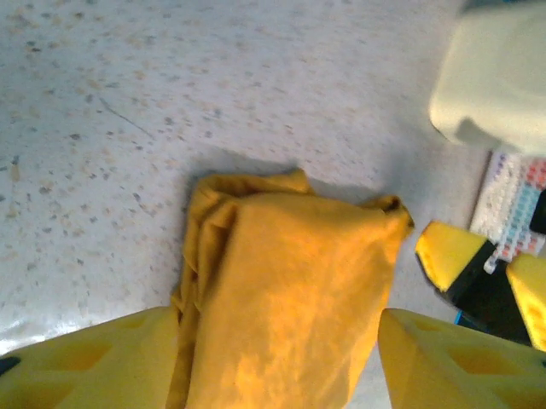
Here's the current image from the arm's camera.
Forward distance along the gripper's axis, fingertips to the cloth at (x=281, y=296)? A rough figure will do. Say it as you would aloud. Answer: Eighty-six millimetres.
